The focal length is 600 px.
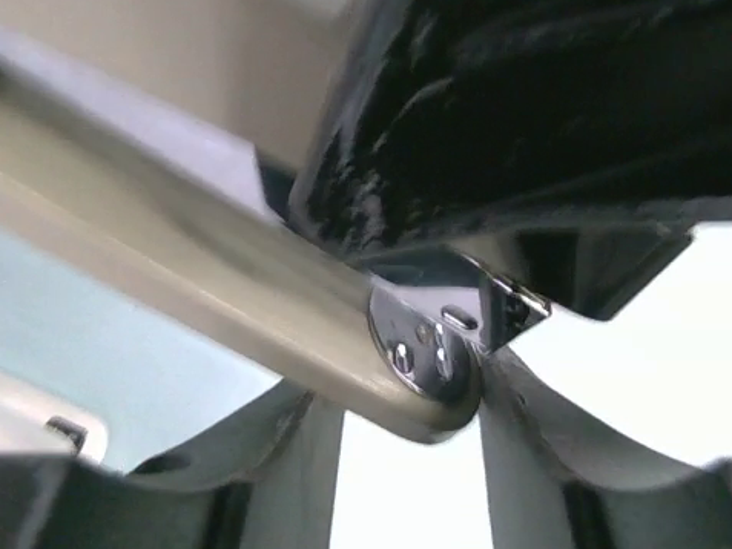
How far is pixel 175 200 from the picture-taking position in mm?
93

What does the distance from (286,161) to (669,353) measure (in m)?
0.249

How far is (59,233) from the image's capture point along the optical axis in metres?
0.088

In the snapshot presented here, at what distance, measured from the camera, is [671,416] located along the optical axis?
26.8 cm

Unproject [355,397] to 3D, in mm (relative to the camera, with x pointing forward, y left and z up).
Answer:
(103, 2, -21)

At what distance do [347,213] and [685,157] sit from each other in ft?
0.139

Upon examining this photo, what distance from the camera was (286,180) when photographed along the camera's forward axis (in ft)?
0.294

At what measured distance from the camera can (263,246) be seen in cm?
10.2

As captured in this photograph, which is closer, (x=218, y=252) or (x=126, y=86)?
(x=126, y=86)

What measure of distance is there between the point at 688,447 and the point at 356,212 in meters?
0.258

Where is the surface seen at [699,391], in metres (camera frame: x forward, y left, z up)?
(0.272, -0.158, -0.056)

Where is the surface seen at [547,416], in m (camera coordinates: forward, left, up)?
(0.094, -0.029, -0.023)

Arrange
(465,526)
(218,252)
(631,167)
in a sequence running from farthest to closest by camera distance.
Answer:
(465,526), (218,252), (631,167)

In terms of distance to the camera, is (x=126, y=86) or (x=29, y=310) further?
(x=29, y=310)

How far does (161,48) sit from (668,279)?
26.3 centimetres

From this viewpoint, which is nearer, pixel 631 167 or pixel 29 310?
pixel 631 167

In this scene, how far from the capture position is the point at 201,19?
0.070 meters

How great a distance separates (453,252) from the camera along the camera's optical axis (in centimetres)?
9.6

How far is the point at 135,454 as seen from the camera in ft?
0.723

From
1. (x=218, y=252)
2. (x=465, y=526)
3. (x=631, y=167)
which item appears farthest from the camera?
(x=465, y=526)

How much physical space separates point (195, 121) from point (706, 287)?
0.274m

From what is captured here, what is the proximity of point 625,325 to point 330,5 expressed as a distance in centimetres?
23.6

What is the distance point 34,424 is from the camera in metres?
0.210
